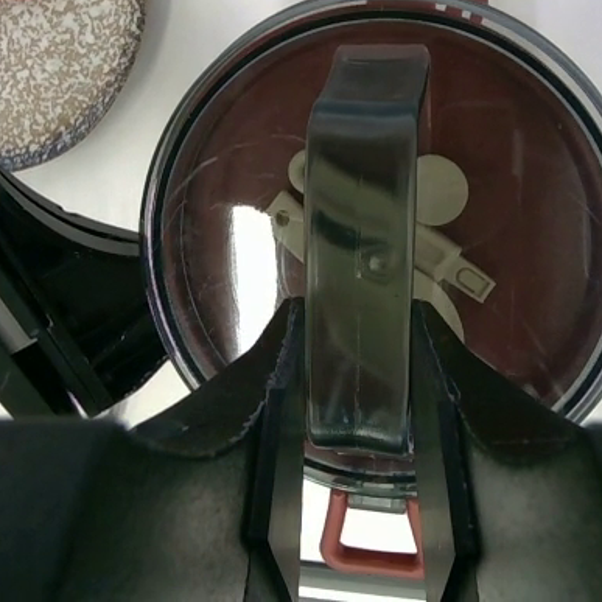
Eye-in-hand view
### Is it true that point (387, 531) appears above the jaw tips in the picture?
no

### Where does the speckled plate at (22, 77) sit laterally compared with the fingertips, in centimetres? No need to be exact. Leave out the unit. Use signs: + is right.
-25

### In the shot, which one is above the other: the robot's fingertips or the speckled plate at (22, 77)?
the speckled plate at (22, 77)

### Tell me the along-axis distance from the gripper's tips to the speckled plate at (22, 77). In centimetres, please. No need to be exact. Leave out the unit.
29

